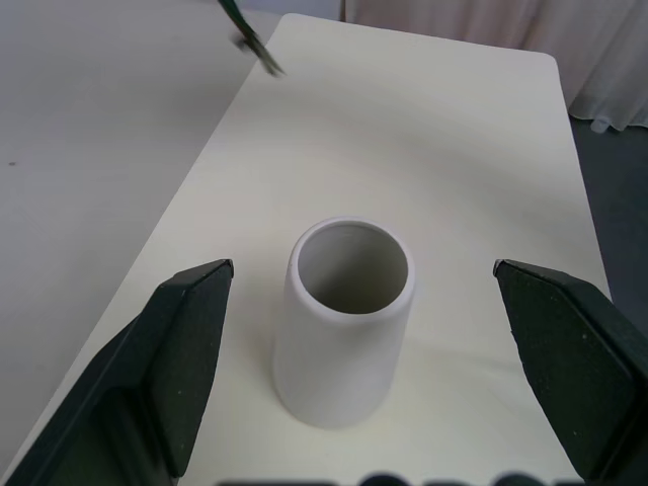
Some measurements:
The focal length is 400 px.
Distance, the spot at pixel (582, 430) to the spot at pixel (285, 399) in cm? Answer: Around 21.1 centimeters.
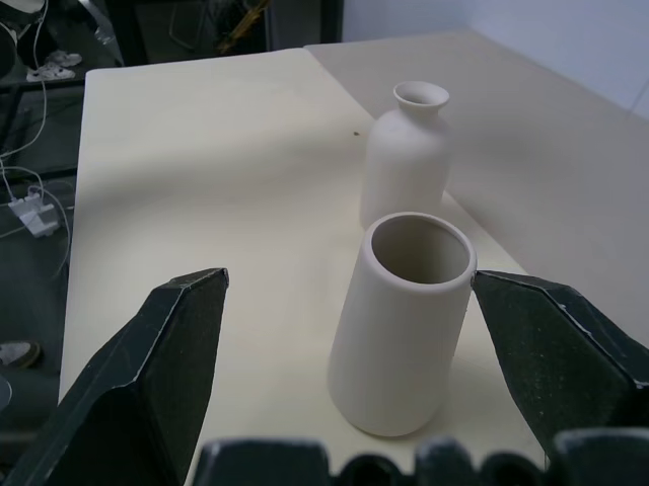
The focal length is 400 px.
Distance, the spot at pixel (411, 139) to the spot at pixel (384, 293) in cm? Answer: Around 17.9 centimeters.
